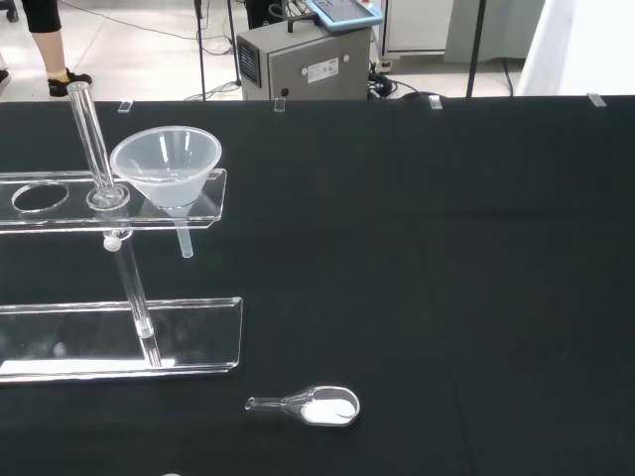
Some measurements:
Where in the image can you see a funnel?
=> (167, 163)
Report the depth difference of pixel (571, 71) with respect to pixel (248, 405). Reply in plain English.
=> My estimate is 88.0 centimeters.
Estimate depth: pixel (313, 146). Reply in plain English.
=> Approximately 94.1 centimeters.
